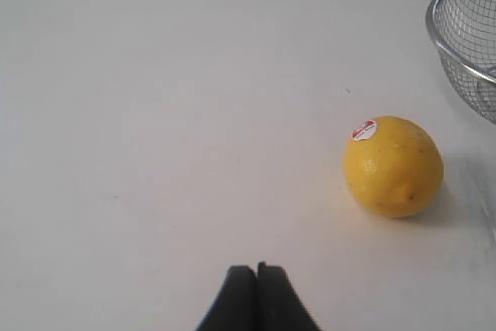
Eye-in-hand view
**Width across the yellow lemon, please.
A: 3.6 centimetres
B: 7.7 centimetres
C: 5.3 centimetres
D: 11.3 centimetres**
C

